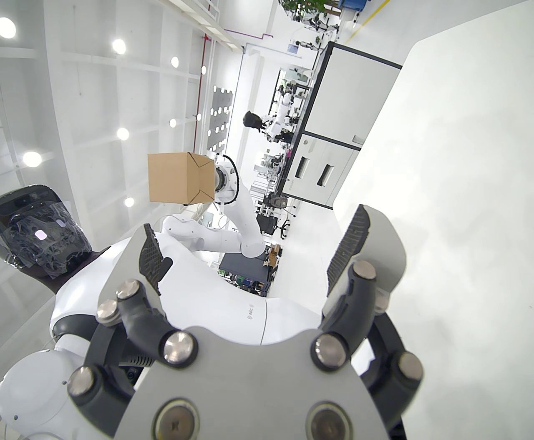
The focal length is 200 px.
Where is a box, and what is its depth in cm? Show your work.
Location: (178, 178)
Opposite edges: (181, 152), (181, 203)
Apparent size = 203 − 152 = 51 px
Physical size ≈ 7.7 cm
Depth = focal length × physical size / apparent size = 200 × 7.7 / 51 = 30.2 cm
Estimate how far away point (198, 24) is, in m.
4.779
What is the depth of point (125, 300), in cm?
7.3
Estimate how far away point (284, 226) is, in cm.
532.6
